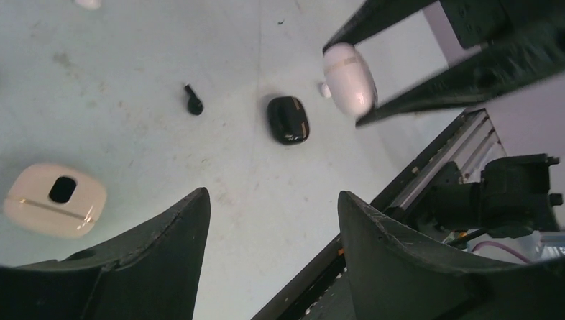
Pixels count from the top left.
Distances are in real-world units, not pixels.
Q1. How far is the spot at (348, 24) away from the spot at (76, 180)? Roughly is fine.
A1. 203 millimeters

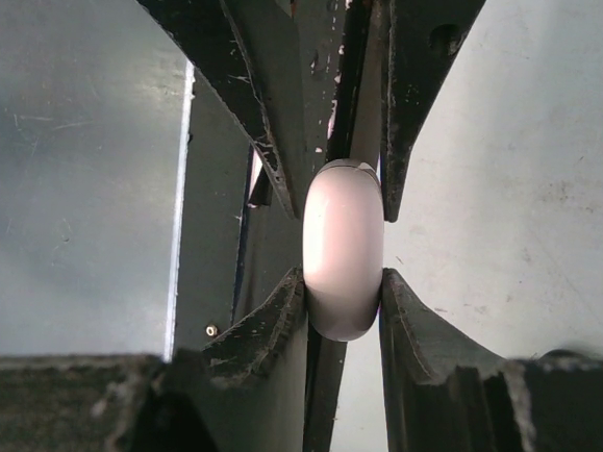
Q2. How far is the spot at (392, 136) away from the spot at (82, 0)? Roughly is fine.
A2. 378 millimeters

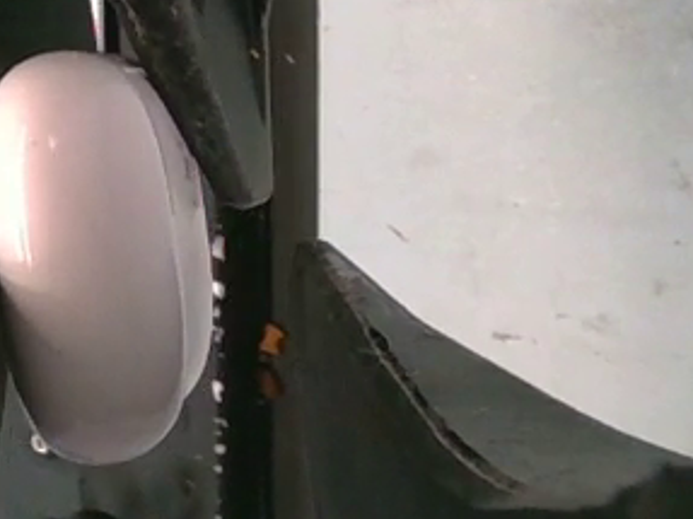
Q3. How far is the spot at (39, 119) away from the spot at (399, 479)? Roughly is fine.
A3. 63 millimeters

